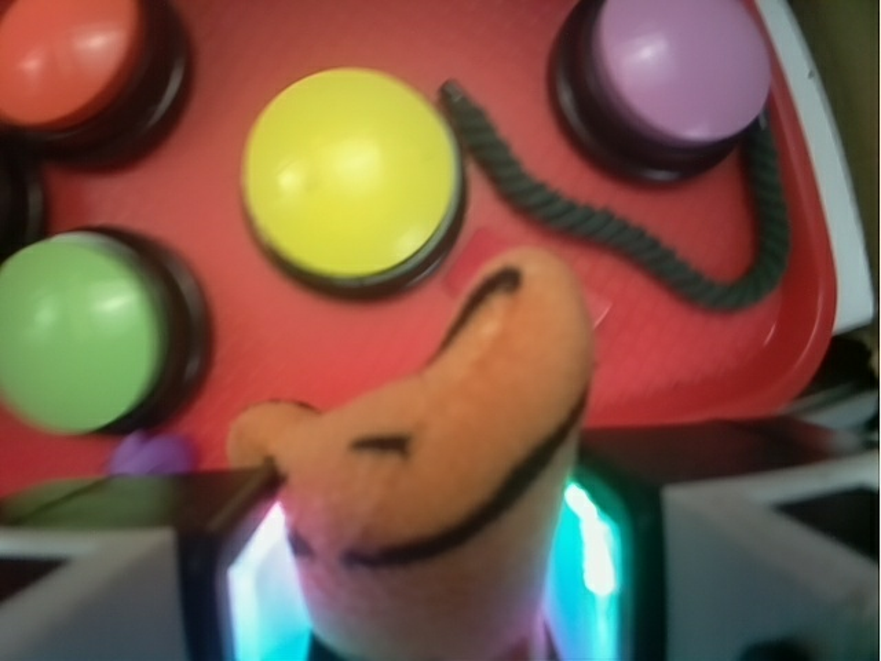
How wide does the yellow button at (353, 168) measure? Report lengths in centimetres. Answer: About 7.2 cm across.
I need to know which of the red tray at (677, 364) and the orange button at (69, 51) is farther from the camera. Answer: The red tray lies farther out.
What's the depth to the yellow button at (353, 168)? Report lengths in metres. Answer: The depth is 0.146 m.
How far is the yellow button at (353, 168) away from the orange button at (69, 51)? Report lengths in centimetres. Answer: Roughly 10.9 cm in a straight line.
